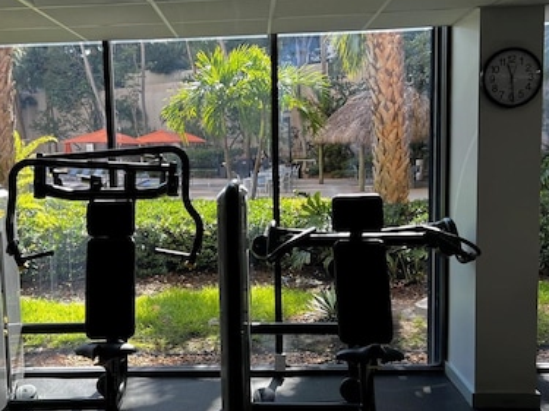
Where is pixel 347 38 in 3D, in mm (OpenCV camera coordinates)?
(549, -1273, 5031)

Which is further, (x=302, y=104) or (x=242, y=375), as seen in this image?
(x=302, y=104)

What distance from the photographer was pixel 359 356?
3831mm

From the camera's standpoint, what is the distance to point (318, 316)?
208 inches

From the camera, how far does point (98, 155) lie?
3.86m

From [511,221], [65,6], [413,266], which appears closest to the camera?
[65,6]

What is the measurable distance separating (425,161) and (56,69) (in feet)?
9.89

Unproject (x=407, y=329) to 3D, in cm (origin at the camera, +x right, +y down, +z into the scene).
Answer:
(107, 101, 530)

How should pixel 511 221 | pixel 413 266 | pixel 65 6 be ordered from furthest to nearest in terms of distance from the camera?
pixel 413 266, pixel 511 221, pixel 65 6

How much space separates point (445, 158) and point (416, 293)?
110 centimetres

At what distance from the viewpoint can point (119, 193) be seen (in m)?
4.14

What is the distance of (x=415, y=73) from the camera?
5120 millimetres

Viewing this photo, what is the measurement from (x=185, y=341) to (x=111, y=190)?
169 centimetres

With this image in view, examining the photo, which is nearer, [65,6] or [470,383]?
[65,6]

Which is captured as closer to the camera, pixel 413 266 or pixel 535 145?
pixel 535 145

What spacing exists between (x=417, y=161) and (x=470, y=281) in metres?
1.10

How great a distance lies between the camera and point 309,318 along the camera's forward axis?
5273 millimetres

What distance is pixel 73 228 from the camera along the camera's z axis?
514cm

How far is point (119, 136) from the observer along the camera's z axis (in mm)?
5104

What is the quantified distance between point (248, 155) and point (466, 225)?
1713mm

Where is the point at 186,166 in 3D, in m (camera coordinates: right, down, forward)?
(-0.54, -0.24, 3.88)

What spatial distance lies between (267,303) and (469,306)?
1.55 metres

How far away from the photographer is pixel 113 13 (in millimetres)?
3991
